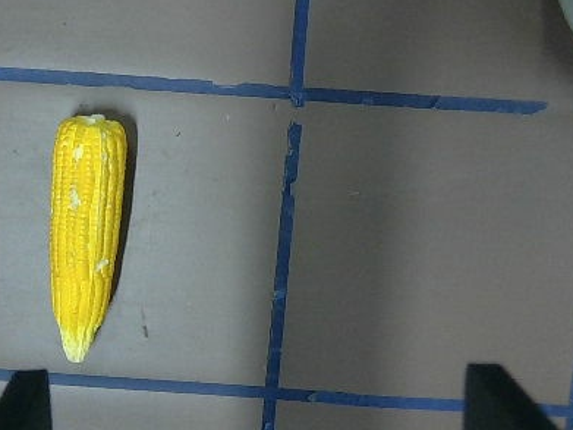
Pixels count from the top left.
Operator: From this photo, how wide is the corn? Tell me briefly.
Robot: roughly 0.046 m
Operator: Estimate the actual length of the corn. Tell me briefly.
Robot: Approximately 0.177 m.
